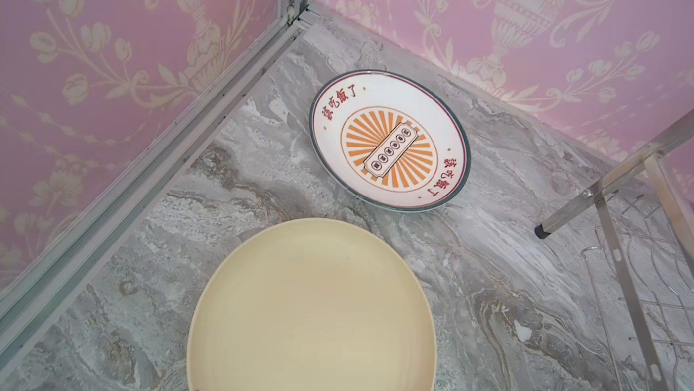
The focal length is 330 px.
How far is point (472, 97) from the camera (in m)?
0.506
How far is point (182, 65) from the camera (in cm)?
38.4
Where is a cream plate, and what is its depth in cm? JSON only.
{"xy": [313, 349], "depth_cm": 28.7}
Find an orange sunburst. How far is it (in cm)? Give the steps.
Pixel: (368, 126)
Edges: (344, 125), (433, 172)
Size in pixels = √((433 − 344)² + (172 − 125)²) = 101 px
Actual size ≈ 12.2 cm
Distance = focal length × actual size / size in pixels = 330 × 12.2 / 101 = 39.9 cm
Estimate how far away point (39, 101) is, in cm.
25.2
